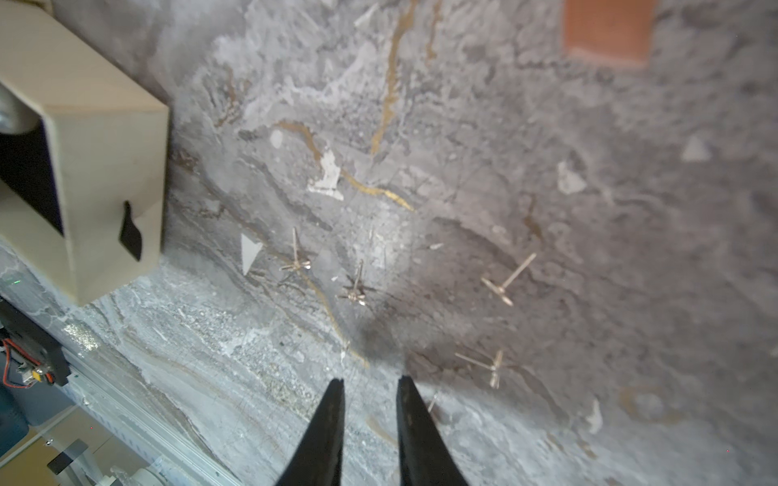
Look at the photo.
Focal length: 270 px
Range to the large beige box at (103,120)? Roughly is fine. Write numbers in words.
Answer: seven centimetres
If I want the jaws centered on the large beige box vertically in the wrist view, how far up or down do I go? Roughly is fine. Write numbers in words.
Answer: up eight centimetres
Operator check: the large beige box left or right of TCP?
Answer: left
